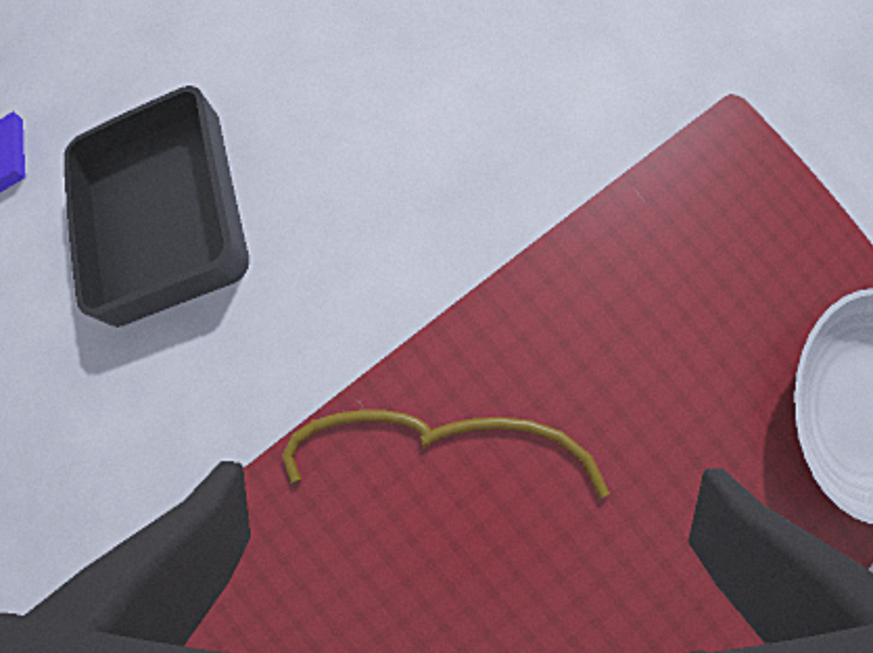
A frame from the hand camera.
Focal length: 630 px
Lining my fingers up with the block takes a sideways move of 29 cm left.
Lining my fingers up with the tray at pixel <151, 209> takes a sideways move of 17 cm left.
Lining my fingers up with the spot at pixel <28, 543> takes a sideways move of 24 cm left.
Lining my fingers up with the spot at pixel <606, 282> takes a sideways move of 8 cm right.
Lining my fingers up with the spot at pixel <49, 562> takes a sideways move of 22 cm left.
